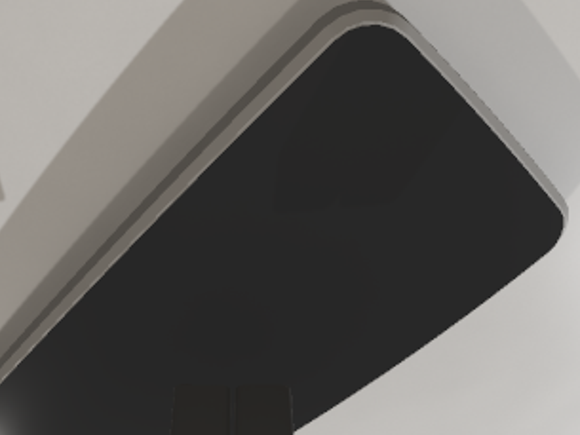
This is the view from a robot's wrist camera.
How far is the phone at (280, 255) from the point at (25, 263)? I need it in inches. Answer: 2.1
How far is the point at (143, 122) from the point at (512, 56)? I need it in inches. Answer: 2.6
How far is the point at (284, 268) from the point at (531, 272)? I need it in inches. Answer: 2.4
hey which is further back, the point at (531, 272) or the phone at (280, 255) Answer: point at (531, 272)
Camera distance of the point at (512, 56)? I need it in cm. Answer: 10.1
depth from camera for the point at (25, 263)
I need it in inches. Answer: 4.6
